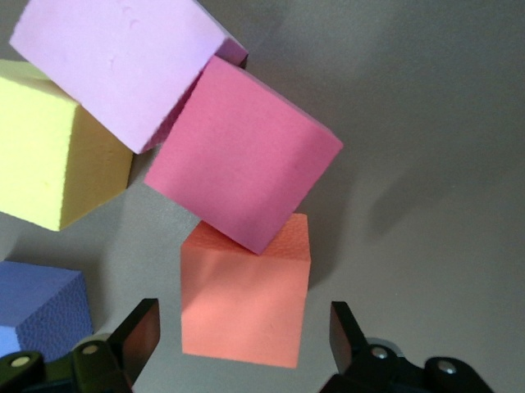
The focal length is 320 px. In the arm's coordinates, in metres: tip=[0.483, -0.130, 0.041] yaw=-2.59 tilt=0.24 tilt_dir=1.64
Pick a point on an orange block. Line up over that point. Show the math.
Orange block: pixel (244, 296)
Going straight down, the gripper lands at: (245, 319)
Offset right in the image ≈ 0.002 m
Offset up in the image ≈ 0.021 m
Image right, in the arm's axes = (cos(yaw), sin(yaw)) = (cos(-2.59), sin(-2.59)) = (-0.852, -0.524)
Image up, in the arm's axes = (-sin(yaw), cos(yaw)) = (0.524, -0.852)
Move = offset right × image right + offset up × image up = 0.002 × (-0.852, -0.524) + 0.021 × (0.524, -0.852) = (0.009, -0.019) m
New position = tip + move = (0.483, -0.130) + (0.009, -0.019) = (0.492, -0.149) m
Distance to move = √(0.009² + (-0.019)²) = 0.021 m
Already lined up (within 0.02 m)? 0.021 ≥ 0.02, so no
